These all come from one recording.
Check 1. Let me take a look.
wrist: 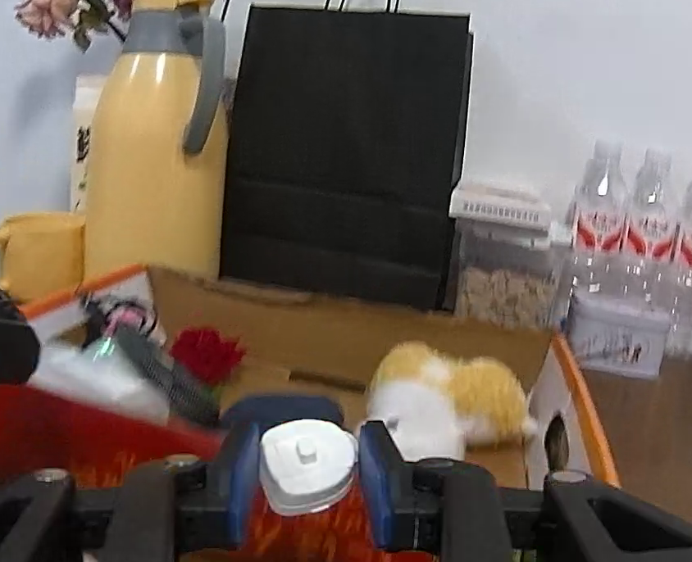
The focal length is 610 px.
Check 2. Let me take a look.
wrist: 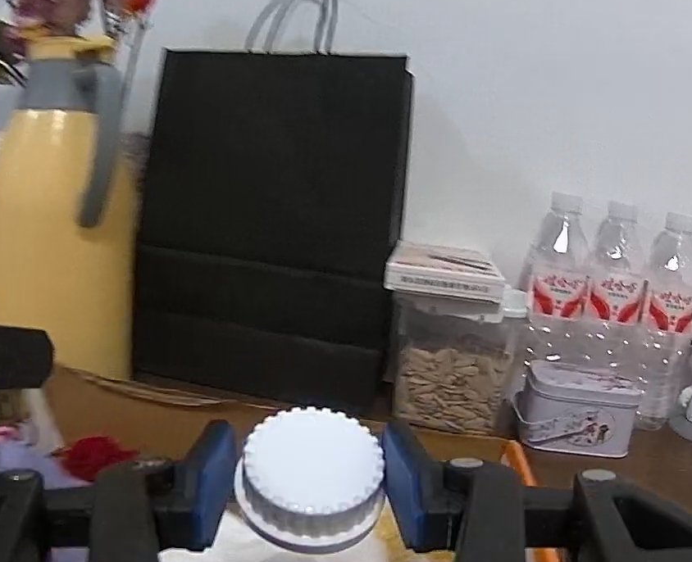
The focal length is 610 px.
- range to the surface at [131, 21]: 45 cm
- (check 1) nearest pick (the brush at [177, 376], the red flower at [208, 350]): the brush
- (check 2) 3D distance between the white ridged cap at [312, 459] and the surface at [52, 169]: 39 cm
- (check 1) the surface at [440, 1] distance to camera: 67 cm
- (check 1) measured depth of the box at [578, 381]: 33 cm
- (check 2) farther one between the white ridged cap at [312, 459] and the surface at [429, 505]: the white ridged cap at [312, 459]
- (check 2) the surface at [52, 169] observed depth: 44 cm
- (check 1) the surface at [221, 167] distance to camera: 58 cm
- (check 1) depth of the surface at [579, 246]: 63 cm
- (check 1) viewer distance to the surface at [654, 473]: 37 cm
